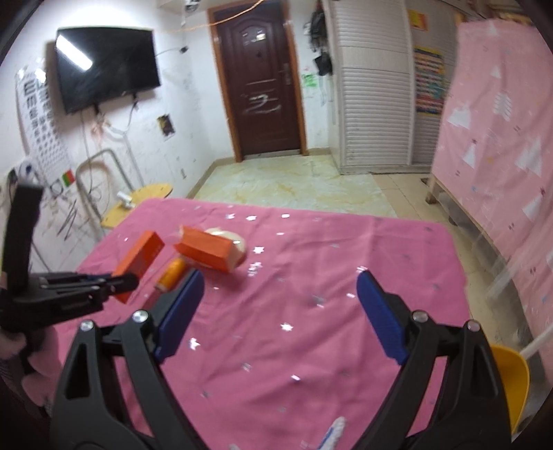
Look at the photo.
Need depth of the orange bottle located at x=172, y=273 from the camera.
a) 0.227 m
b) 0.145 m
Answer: a
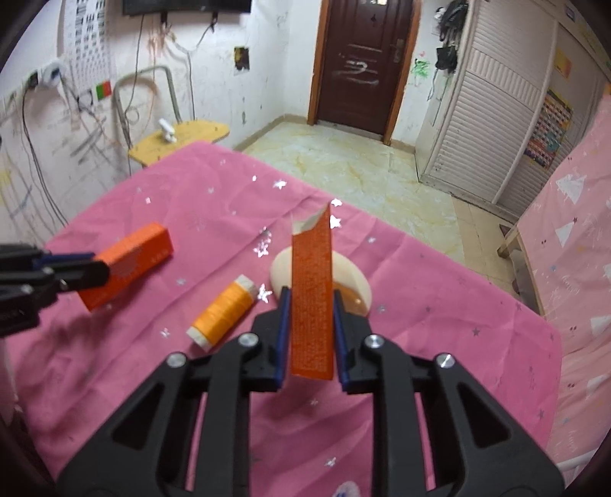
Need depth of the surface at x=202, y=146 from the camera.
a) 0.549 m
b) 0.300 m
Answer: b
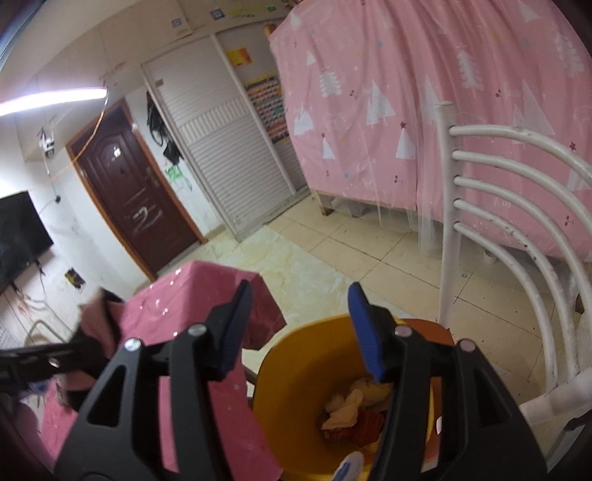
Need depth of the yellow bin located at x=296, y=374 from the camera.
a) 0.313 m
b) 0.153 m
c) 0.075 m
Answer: a
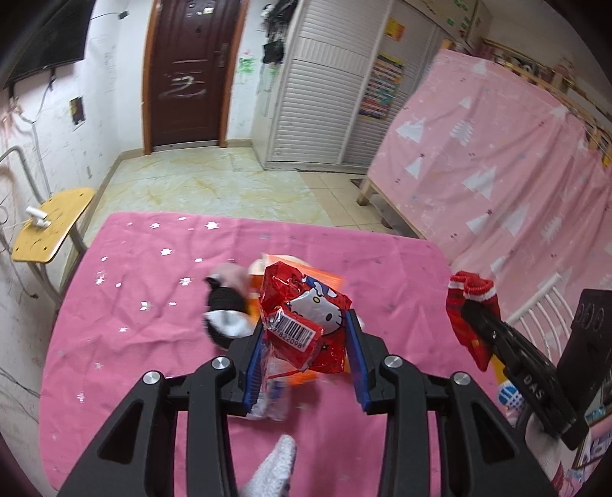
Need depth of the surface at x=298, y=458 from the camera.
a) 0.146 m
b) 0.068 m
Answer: a
